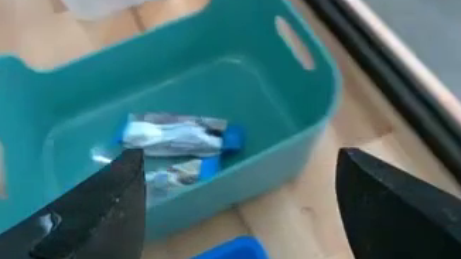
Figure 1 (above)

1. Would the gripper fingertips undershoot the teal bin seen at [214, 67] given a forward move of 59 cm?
No
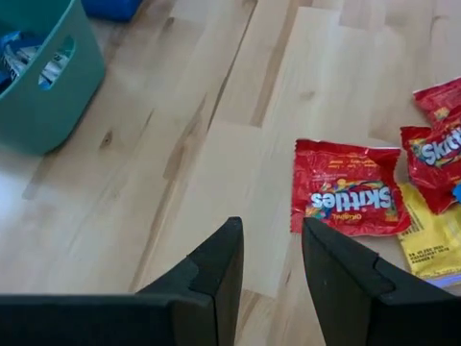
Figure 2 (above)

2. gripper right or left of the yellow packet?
Left
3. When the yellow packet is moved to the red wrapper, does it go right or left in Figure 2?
Left
